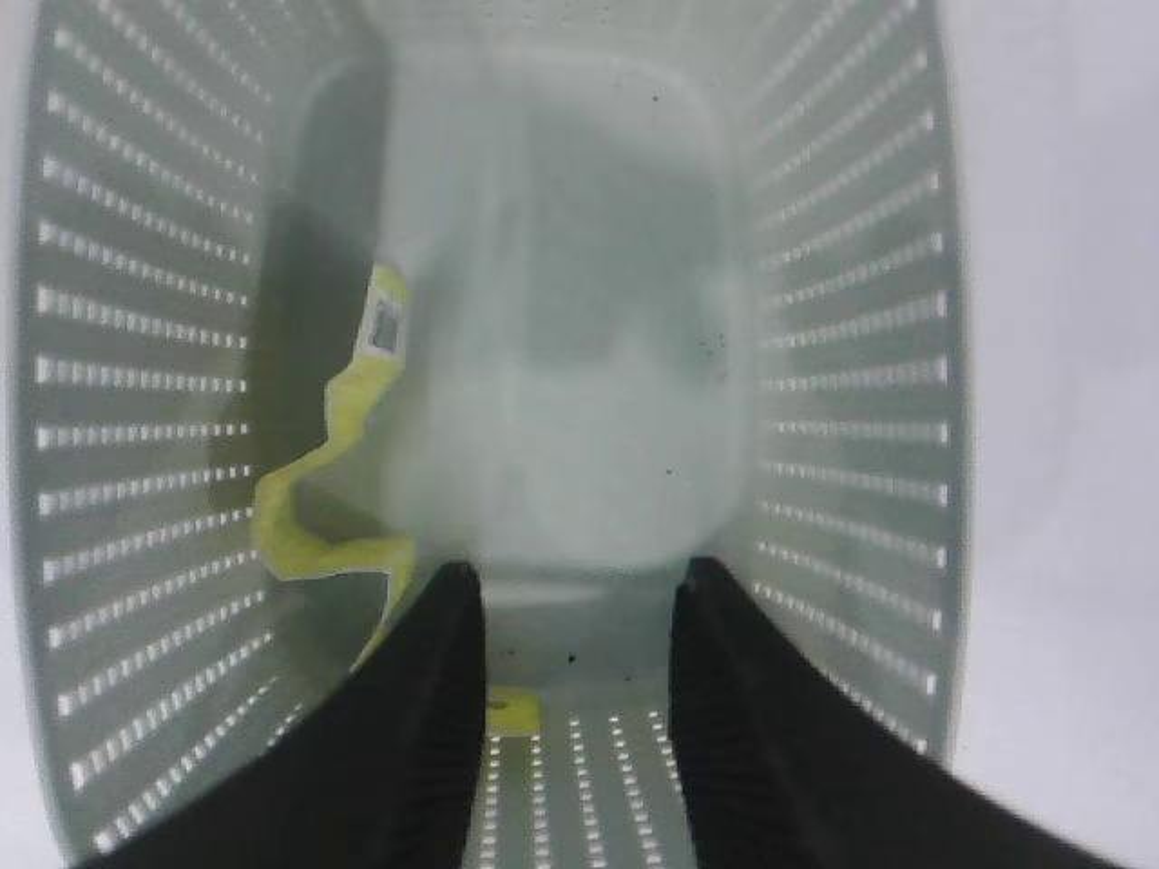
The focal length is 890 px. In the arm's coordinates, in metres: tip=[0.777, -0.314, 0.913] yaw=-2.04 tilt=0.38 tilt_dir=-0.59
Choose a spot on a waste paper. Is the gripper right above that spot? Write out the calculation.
Waste paper: at (283, 524)
Spot straight below the gripper: (546, 478)
Error right in the image: about -0.064 m
Error up in the image: about -0.009 m
Image right, in the arm's axes = (cos(yaw), sin(yaw)) = (cos(-2.04), sin(-2.04)) = (-0.452, -0.892)
Image up, in the arm's axes = (-sin(yaw), cos(yaw)) = (0.892, -0.452)
Move = error right * image right + error up * image up = -0.064 * (-0.452, -0.892) + (-0.009) * (0.892, -0.452) = (0.021, 0.061) m
New position = tip + move = (0.777, -0.314) + (0.021, 0.061) = (0.798, -0.253) m
Length of the move = sqrt(0.021^2 + 0.061^2) = 0.065 m
Lined up (within 0.02 m)? 0.065 >= 0.02, so no
